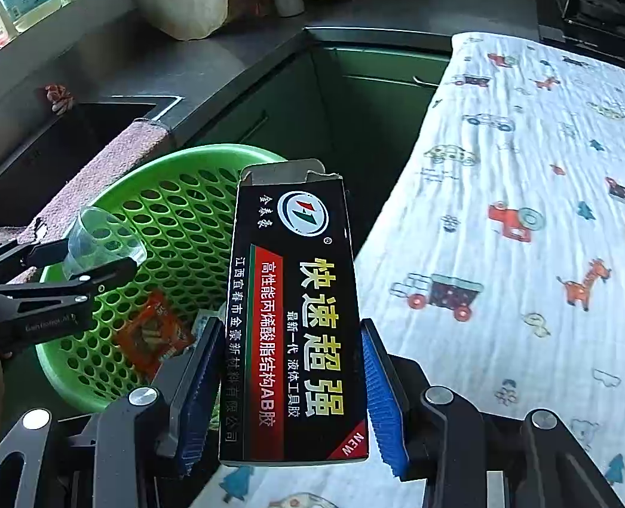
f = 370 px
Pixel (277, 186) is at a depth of 14.3cm.
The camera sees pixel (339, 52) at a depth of 62.8cm.
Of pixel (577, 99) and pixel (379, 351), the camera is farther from pixel (577, 99).
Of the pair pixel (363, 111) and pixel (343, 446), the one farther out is pixel (363, 111).
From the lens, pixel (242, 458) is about 9.2cm away.
